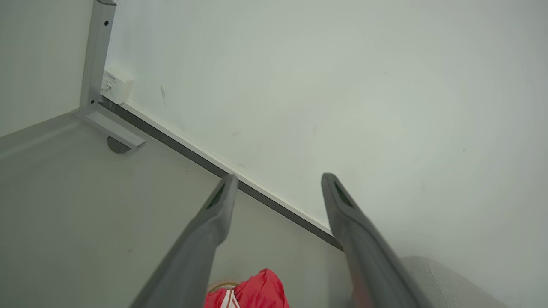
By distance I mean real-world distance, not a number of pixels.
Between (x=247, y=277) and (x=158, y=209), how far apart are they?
1.060 feet

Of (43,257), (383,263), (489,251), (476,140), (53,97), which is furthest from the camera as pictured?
(489,251)

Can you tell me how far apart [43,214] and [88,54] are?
0.388 meters

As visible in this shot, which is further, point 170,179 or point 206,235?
point 170,179

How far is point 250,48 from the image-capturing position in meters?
0.580

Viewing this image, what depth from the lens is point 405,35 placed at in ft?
1.677

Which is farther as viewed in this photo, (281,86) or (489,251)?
(489,251)

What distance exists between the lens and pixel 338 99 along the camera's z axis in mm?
615

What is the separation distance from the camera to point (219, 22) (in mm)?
558

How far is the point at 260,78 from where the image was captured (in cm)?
61.7

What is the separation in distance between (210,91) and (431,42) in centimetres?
62.2

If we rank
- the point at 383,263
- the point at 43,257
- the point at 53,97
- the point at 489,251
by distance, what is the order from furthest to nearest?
the point at 489,251, the point at 53,97, the point at 43,257, the point at 383,263

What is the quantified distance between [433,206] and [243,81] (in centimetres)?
79.5

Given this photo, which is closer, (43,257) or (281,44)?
(43,257)

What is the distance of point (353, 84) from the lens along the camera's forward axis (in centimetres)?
58.8

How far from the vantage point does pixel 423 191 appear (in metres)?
0.723

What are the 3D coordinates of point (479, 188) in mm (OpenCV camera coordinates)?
(699, 85, 683)

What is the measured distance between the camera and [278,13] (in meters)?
0.530

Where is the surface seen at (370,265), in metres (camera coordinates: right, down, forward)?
(0.029, 0.031, 0.062)

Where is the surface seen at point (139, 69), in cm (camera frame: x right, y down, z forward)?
(-43.3, -30.4, 65.6)

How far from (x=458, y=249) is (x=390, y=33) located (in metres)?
0.887

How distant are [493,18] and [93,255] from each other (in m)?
1.070

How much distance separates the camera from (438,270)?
1.798 ft
